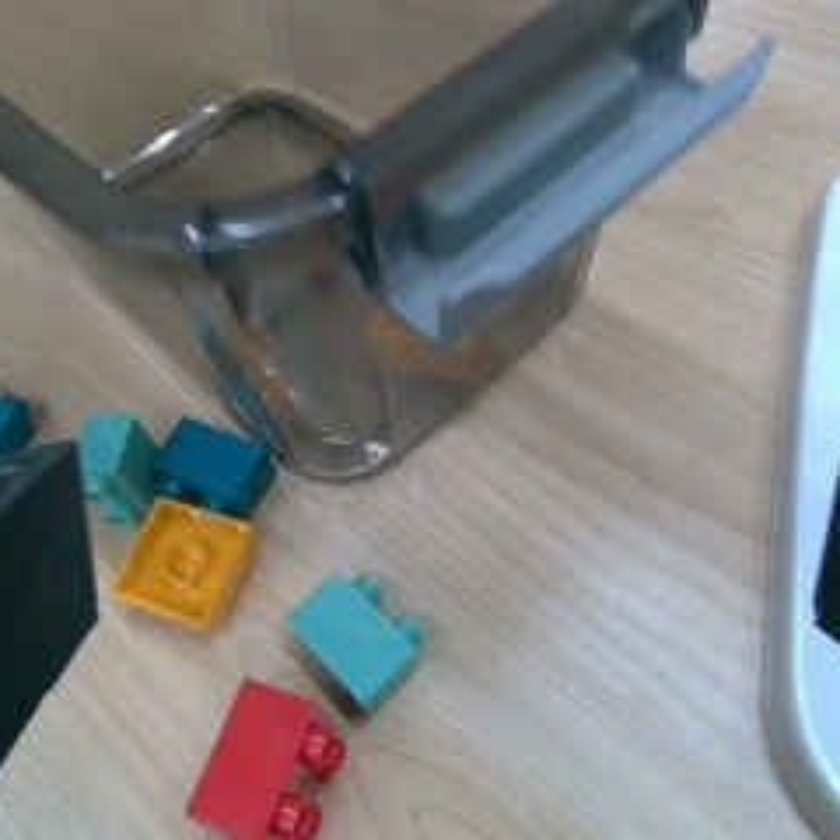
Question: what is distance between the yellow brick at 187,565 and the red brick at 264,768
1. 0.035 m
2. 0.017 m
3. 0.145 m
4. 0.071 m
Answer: 4

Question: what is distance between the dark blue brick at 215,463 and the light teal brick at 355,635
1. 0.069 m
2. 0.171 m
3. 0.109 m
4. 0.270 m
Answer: 1

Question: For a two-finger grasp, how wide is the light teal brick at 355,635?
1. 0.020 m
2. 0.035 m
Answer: 1

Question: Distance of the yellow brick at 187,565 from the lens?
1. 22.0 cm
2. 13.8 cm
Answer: 1

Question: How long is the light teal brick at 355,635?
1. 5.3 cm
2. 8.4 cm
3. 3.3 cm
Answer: 3

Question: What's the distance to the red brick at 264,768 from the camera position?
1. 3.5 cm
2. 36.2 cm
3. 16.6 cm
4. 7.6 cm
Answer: 3

